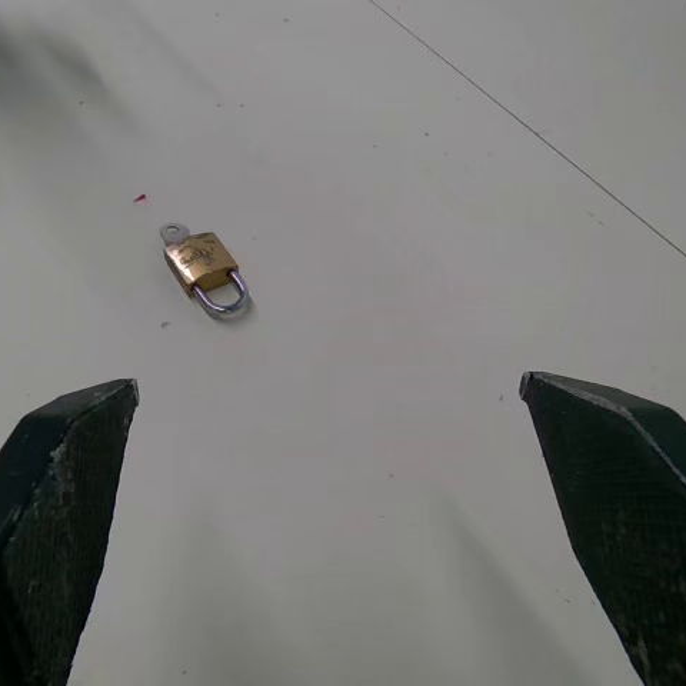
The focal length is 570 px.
sensor-to-brass padlock distance (centimeters) = 23
